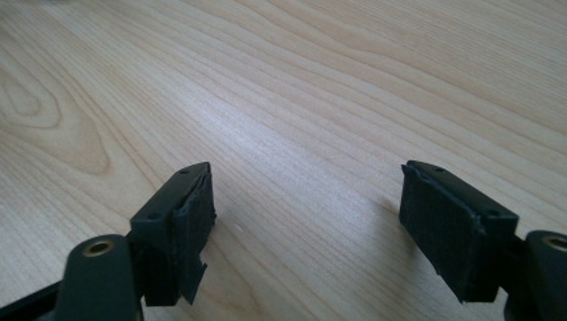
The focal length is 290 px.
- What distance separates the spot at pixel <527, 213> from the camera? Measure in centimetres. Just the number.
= 11.1
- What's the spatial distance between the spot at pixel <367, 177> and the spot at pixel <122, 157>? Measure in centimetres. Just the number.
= 10.5
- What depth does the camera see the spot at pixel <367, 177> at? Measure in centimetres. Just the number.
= 12.0
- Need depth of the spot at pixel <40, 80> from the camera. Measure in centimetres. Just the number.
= 14.7
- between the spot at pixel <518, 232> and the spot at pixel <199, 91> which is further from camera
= spot at pixel <199, 91>
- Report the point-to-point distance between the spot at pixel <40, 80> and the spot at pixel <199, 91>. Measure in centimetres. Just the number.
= 8.3
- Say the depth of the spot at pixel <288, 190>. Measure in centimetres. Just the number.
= 11.7
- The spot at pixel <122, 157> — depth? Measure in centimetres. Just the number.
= 12.5
